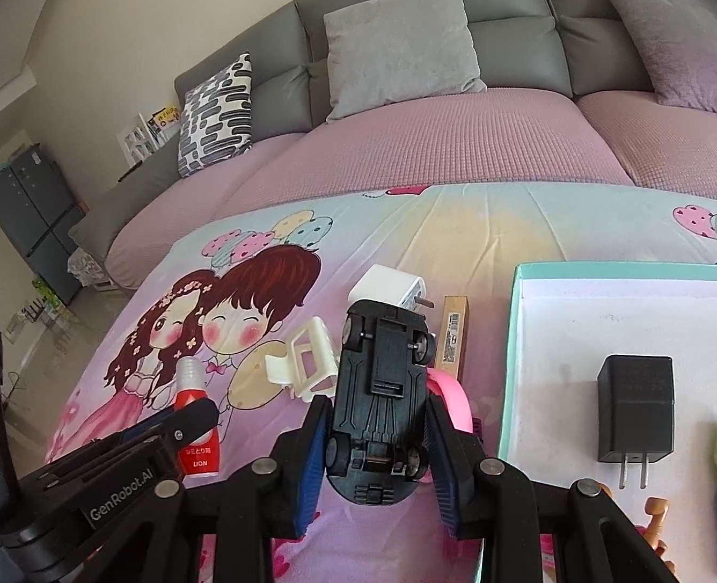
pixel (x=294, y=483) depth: 7.0 centimetres.
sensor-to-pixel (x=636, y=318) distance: 16.0 centimetres.
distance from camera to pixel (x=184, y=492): 6.4 centimetres.
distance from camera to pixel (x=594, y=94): 56.3 centimetres.
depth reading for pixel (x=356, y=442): 10.3 centimetres.
